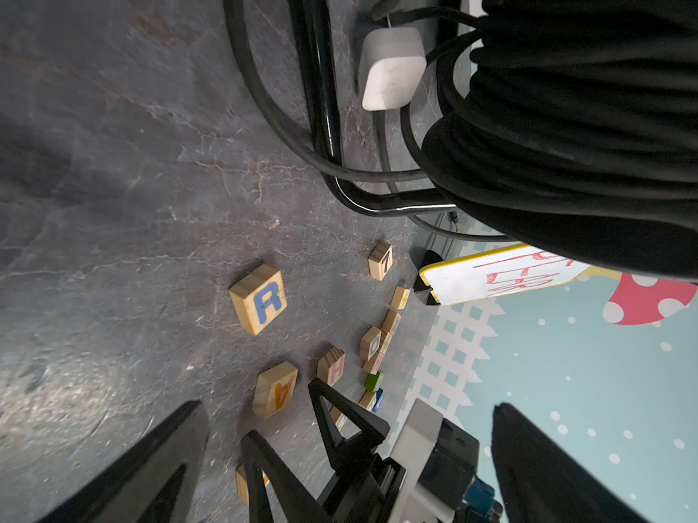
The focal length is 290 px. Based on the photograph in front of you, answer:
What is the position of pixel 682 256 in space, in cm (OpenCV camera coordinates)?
(13.4, -0.2, 11.9)

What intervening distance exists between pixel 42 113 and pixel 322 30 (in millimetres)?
121

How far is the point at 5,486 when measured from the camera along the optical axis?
0.358 feet

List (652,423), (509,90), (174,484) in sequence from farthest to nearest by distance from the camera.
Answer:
(652,423)
(509,90)
(174,484)

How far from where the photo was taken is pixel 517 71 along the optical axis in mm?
138

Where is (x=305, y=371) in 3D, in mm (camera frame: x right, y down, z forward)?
(-42, 98, 280)

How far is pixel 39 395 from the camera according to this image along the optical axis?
10.9cm

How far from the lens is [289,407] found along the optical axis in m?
0.274

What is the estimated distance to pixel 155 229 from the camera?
0.125 metres

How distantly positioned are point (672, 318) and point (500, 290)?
1.326ft

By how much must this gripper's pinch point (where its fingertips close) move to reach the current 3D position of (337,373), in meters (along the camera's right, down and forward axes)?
(-0.011, 0.061, 0.212)

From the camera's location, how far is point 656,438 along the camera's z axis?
619 mm

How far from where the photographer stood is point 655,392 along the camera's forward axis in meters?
0.638

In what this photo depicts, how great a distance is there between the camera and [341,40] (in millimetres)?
182

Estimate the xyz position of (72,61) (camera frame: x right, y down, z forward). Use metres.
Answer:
(-0.086, -0.058, 0.089)

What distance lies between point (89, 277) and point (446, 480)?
20.4 centimetres

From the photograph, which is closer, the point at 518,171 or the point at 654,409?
the point at 518,171

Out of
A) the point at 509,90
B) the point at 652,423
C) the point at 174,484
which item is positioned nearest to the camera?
the point at 174,484

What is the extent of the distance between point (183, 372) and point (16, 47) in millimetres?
140

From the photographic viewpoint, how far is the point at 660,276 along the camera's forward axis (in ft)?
0.397

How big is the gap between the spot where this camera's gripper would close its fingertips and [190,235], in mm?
105

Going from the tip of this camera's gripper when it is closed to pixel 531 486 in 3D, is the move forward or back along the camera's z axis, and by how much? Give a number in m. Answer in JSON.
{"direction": "back", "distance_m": 0.018}

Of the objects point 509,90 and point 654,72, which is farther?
point 509,90

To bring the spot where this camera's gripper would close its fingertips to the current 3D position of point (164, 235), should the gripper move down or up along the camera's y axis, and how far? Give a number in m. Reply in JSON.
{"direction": "up", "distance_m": 0.059}

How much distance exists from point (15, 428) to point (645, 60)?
0.262 meters

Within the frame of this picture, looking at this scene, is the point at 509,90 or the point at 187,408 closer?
the point at 187,408

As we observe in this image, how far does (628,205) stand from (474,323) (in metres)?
0.765
